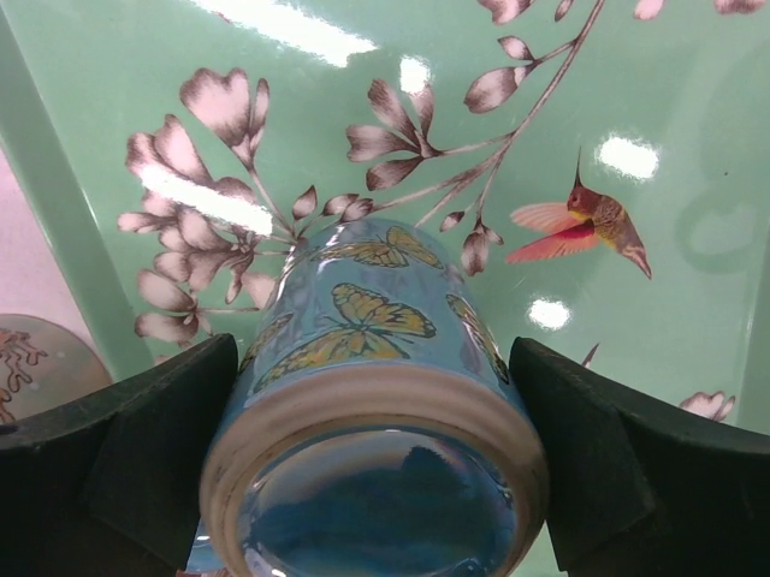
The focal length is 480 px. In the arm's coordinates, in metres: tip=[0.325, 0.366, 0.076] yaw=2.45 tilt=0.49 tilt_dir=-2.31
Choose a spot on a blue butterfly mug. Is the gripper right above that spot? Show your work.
Blue butterfly mug: pixel (378, 451)
Going straight down, the gripper lands at: (373, 346)
Offset right in the image ≈ 0.000 m
Offset up in the image ≈ 0.004 m
Image right, in the arm's axes = (cos(yaw), sin(yaw)) = (cos(2.45), sin(2.45)) = (-0.770, 0.638)
Image up, in the arm's axes = (-sin(yaw), cos(yaw)) = (-0.638, -0.770)
Move = offset right × image right + offset up × image up = 0.000 × (-0.770, 0.638) + 0.004 × (-0.638, -0.770) = (-0.003, -0.003) m
Goal = tip + move = (0.325, 0.366) + (-0.003, -0.003) = (0.322, 0.363) m
Distance to move = √((-0.003)² + (-0.003)²) = 0.004 m
Lined up (within 0.02 m)? 0.004 < 0.02, so yes
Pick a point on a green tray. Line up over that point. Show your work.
Green tray: pixel (647, 99)
Going straight down, the gripper lands at: (373, 346)
Offset right in the image ≈ 0.106 m
Offset up in the image ≈ 0.074 m
Image right, in the arm's axes = (cos(yaw), sin(yaw)) = (cos(2.45), sin(2.45)) = (-0.770, 0.638)
Image up, in the arm's axes = (-sin(yaw), cos(yaw)) = (-0.638, -0.770)
Move = offset right × image right + offset up × image up = 0.106 × (-0.770, 0.638) + 0.074 × (-0.638, -0.770) = (-0.129, 0.011) m
Goal = tip + move = (0.325, 0.366) + (-0.129, 0.011) = (0.196, 0.377) m
Distance to move = √((-0.129)² + 0.011²) = 0.129 m
Already lined up (within 0.02 m)? 0.129 ≥ 0.02, so no
